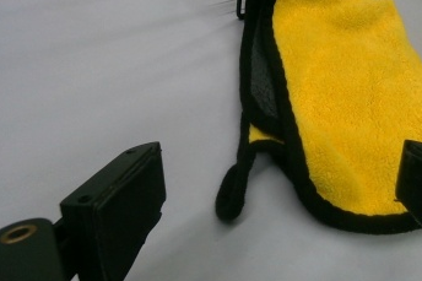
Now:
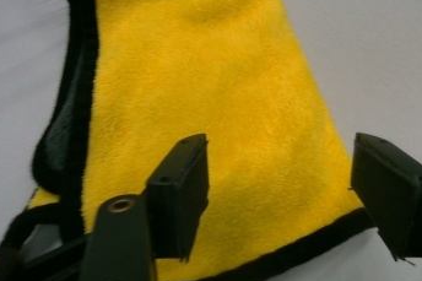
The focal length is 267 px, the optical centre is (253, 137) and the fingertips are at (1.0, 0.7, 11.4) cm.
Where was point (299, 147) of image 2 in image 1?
out of view
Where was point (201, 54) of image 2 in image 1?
[349, 52]
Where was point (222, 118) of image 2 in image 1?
[379, 101]
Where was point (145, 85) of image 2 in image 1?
[312, 68]
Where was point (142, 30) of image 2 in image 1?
[302, 27]
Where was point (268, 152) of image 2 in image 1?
out of view
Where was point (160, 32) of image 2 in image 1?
[314, 31]
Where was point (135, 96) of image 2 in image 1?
[306, 74]
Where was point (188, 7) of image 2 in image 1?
[336, 16]
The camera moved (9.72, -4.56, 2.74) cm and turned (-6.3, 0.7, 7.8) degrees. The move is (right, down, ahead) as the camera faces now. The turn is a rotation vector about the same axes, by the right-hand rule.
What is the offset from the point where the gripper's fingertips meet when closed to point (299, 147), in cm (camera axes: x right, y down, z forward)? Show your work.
Match in image 1: out of view, so can't triangulate
Depth: about 14.6 cm
Right of the camera = (x - centre x) * depth / focal length = (299 - 253) * 14.6 / 267 = 2.5 cm
Down from the camera = (y - centre y) * depth / focal length = (147 - 137) * 14.6 / 267 = 0.5 cm
Offset = (right, down, depth) - fingertips = (2.5, 0.5, 14.6) - (1.0, 0.7, 11.4) = (1.5, -0.2, 3.2) cm
Would closing now pinch that exact spot? no
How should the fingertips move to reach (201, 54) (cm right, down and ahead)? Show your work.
Match in image 1: (349, 52)
Lens distortion: small
With the camera's turn undone = (349, 52) rotated by (6.3, -0.7, -7.8) degrees = (335, 6)
Disparity in x = 335 - 201 = 134 px
Pixels from centre = 335 - 253 = 82 px
Depth = (focal length * move right - pixels from centre * move ahead) / disparity = (267 * 9.72 - 82 * 2.74) / 134 = (2595.24 - 224.68) / 134 = 2370.56 / 134 = 17.7 cm
Right of the camera = (x - centre x) * depth / focal length = (201 - 253) * 17.7 / 267 = -3.4 cm
Down from the camera = (y - centre y) * depth / focal length = (54 - 137) * 17.7 / 267 = -5.5 cm
Offset = (right, down, depth) - fingertips = (-3.4, -5.5, 17.7) - (1.0, 0.7, 11.4) = (-4.4, -6.2, 6.3) cm
Would closing now pinch that exact spot? no
